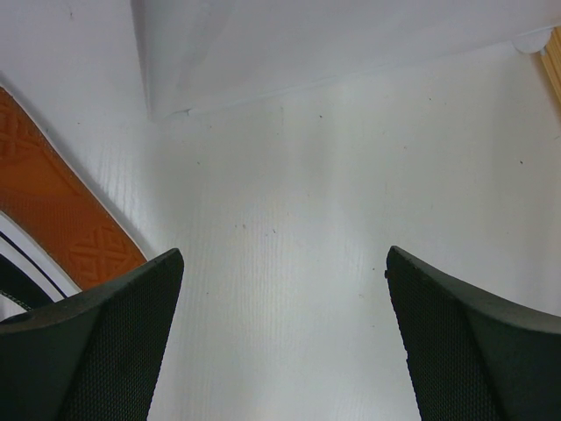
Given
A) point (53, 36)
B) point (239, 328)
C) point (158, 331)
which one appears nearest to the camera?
point (158, 331)

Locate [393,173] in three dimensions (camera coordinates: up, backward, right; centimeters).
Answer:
(3.9, -34.8, 10.9)

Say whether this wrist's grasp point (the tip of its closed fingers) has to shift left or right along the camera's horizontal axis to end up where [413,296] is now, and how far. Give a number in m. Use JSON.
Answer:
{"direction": "right", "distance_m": 0.045}

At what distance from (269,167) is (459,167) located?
22.1cm

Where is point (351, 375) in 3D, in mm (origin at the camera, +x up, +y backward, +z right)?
(-176, -367, 71)

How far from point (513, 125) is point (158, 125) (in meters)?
0.39

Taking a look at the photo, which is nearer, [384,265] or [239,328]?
[239,328]

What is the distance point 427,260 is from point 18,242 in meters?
0.36

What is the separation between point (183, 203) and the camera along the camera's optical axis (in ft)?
0.92

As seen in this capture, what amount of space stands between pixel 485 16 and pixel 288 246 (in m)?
0.30

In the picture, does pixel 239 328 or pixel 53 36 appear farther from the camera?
pixel 239 328

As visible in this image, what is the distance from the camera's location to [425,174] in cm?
36.3

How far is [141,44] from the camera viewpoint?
0.836ft

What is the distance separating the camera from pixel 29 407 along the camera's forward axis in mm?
65

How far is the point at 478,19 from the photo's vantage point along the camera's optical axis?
13.63 inches

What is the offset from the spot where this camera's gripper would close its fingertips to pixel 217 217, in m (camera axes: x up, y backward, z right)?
(0.014, -0.143, -0.056)

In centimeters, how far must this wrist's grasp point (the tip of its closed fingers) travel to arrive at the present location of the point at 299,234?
17.3

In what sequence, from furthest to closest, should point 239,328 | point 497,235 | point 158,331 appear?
point 497,235, point 239,328, point 158,331

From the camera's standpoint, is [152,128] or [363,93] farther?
[363,93]

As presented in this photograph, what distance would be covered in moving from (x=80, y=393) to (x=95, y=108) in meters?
0.23

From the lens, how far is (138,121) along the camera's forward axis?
26.1 centimetres

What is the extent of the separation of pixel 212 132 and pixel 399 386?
1.134 ft

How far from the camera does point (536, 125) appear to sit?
0.41 meters

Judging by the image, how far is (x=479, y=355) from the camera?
0.250 feet

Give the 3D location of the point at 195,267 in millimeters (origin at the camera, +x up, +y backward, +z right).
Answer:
(-48, -292, -77)

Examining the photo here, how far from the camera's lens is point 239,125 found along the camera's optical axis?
0.29m

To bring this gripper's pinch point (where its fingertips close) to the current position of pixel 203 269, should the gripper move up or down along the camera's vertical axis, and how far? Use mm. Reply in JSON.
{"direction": "down", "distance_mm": 31}
